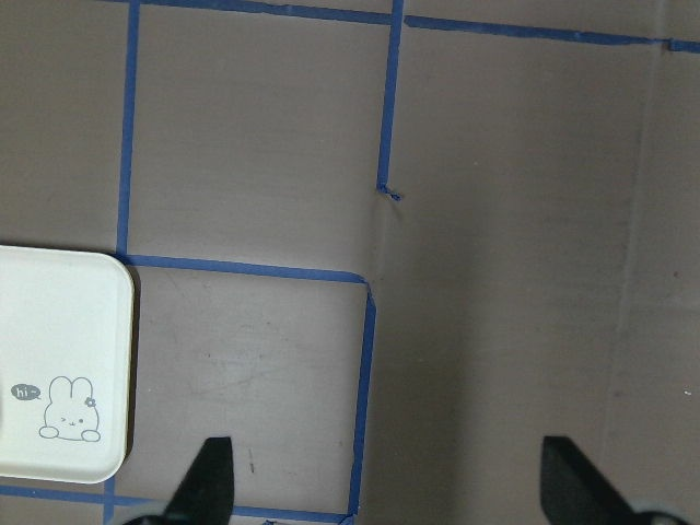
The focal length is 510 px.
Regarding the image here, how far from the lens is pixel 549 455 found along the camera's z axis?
0.141 metres

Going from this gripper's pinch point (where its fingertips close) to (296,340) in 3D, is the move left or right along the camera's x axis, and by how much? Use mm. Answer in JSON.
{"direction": "left", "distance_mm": 66}

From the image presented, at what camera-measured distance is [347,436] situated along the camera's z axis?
496 millimetres

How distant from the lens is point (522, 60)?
1.538 feet

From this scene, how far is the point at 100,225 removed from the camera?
0.480m

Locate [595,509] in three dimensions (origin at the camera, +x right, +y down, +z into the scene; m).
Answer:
(0.055, 0.056, 0.115)

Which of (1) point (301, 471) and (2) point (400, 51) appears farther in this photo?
(1) point (301, 471)

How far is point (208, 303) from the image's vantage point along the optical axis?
48.6 cm

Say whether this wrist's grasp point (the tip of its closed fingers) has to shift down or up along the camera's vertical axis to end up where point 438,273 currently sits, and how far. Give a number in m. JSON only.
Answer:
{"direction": "up", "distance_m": 0.049}

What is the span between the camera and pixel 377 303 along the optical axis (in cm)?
48.6

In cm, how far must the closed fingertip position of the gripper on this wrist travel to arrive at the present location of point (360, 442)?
35.6

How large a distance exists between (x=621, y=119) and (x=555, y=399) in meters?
0.273

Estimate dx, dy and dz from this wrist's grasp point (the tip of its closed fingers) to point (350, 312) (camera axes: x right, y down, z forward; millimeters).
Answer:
(-15, -12, 326)

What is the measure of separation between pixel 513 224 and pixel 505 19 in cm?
18.9

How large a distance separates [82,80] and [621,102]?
50.2cm

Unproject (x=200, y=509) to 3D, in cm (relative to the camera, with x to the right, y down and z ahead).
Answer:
(-3.4, 5.5, 11.4)

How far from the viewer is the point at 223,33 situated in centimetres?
46.6

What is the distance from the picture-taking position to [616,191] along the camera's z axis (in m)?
0.479

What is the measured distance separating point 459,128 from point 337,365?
253 millimetres

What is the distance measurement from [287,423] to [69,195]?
0.300m

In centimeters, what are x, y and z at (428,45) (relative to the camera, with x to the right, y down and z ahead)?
(7.0, -20.2, 46.8)

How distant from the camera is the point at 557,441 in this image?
140 millimetres

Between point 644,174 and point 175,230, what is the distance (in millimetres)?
446
